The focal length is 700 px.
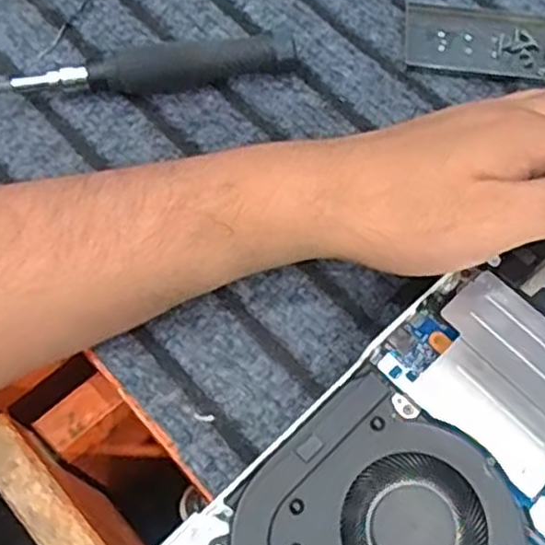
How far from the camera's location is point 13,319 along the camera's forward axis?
0.784ft

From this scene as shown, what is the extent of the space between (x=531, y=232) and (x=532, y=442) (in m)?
0.07

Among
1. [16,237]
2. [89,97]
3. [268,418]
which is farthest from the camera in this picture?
[89,97]

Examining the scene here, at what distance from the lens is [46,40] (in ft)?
1.15

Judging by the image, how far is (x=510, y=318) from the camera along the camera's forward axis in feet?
0.88

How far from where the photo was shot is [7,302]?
0.777 ft

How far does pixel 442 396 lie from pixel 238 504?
0.08 metres

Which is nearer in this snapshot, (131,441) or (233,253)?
(233,253)

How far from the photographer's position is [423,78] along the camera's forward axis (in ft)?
1.13

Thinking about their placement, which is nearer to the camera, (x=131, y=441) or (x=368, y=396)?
(x=368, y=396)

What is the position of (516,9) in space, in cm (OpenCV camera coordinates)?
(13.0, -14.0, 36.5)

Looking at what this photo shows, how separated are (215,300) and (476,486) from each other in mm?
124

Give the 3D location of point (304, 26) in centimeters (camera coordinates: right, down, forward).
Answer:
(1.6, -12.7, 35.8)

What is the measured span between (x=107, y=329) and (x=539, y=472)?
165 mm

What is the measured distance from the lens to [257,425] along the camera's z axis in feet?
0.89

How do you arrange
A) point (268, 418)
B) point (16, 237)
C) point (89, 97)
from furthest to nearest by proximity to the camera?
point (89, 97) > point (268, 418) > point (16, 237)

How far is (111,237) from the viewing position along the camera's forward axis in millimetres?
241

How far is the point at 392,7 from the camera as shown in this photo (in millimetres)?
362

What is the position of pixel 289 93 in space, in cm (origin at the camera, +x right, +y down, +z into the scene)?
(0.8, -8.7, 33.9)

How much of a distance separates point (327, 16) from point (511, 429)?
22.8 cm

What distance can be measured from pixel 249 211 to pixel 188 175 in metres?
0.03

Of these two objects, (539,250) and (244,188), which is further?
(539,250)

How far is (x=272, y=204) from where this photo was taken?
0.802 ft
